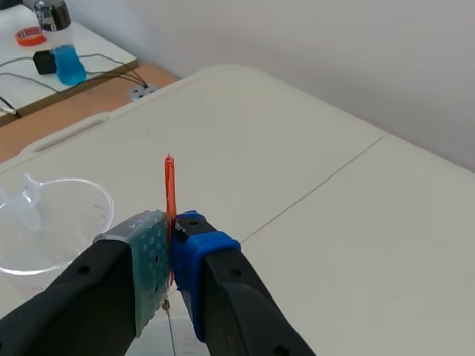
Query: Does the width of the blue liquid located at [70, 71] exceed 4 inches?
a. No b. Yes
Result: a.
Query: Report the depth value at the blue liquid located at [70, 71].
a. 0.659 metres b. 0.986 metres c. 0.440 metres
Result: b.
